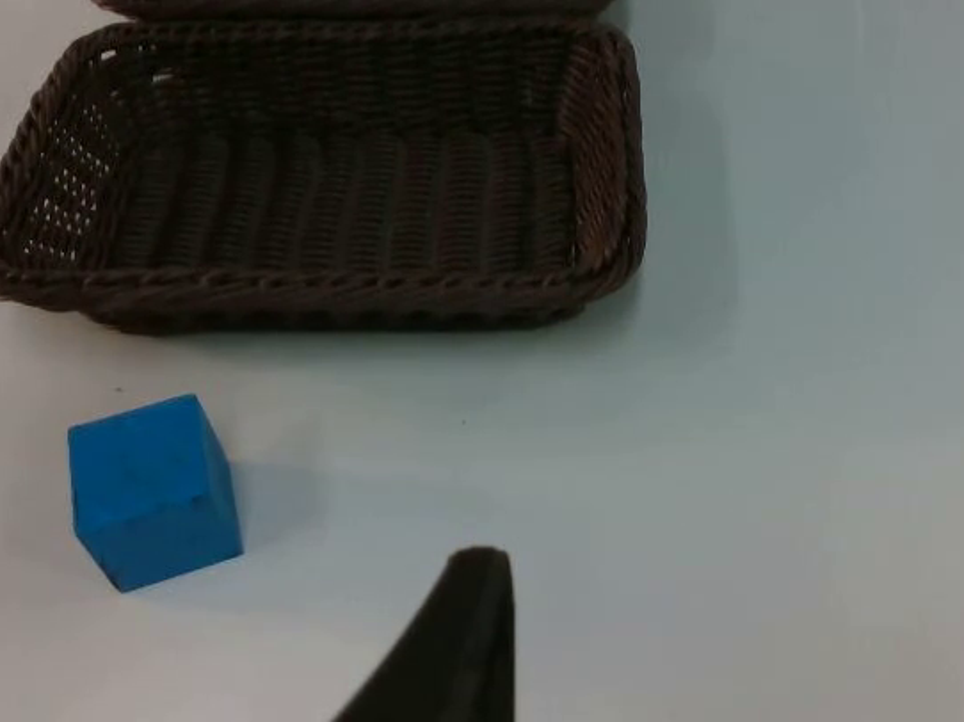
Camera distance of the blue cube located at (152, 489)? 40.5 centimeters
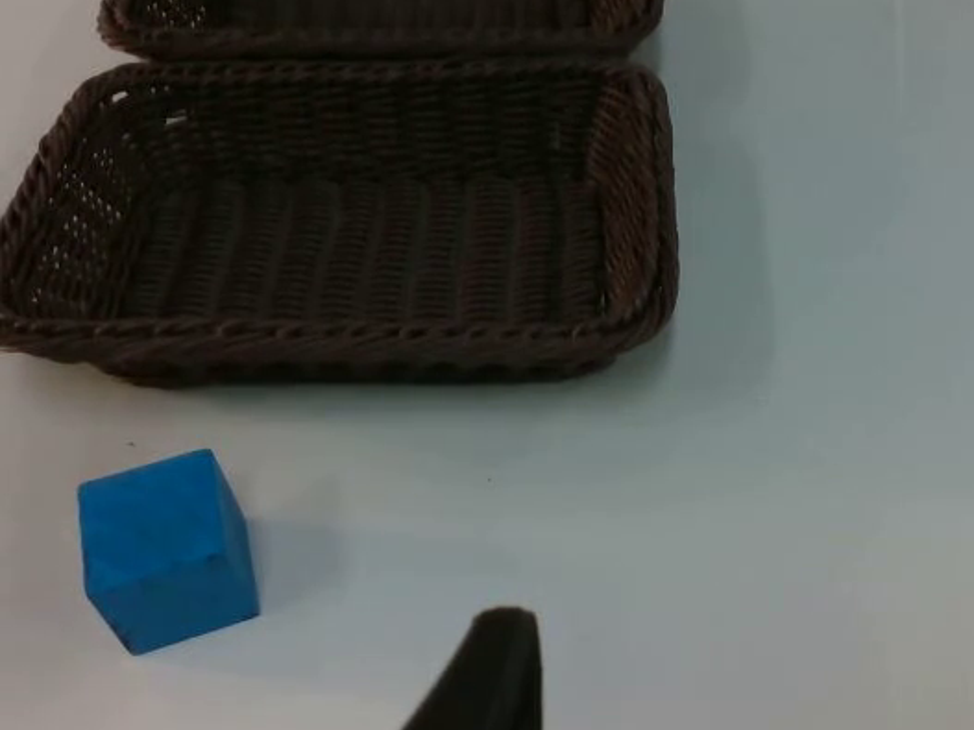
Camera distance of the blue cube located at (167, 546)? 40.6 centimeters
